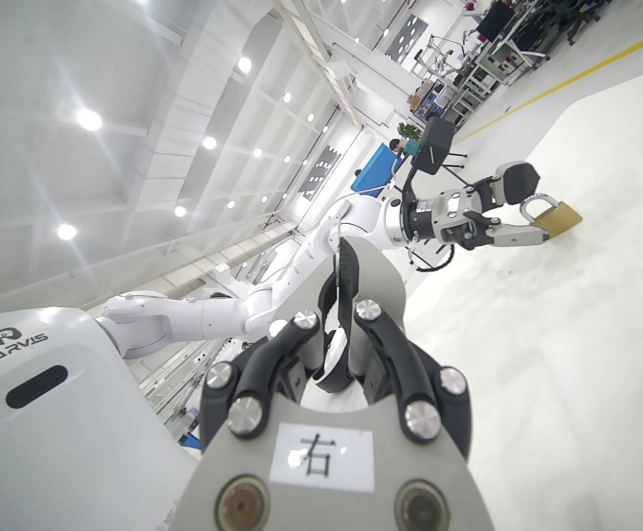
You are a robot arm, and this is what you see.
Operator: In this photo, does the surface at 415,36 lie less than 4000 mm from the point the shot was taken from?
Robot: No
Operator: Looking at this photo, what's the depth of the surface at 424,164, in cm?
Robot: 26.4 cm
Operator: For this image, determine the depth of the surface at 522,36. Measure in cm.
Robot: 297.5 cm
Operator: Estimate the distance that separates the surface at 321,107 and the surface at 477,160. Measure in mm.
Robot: 4171 mm
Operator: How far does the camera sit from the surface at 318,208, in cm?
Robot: 616.0 cm
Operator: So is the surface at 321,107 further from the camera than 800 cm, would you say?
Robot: No
